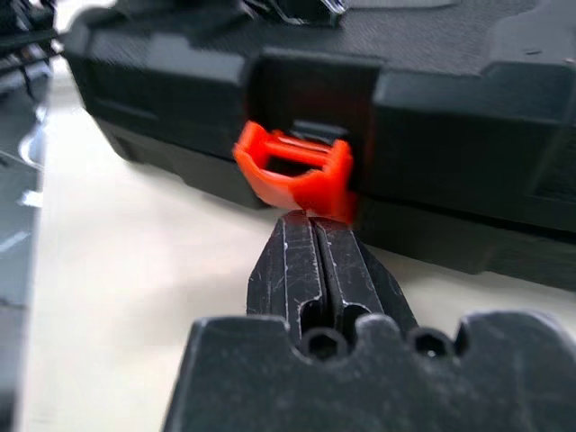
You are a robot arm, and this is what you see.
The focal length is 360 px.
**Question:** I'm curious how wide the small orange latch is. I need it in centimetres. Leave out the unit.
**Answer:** 1.8

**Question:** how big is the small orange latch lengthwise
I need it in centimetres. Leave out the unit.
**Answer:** 2.8

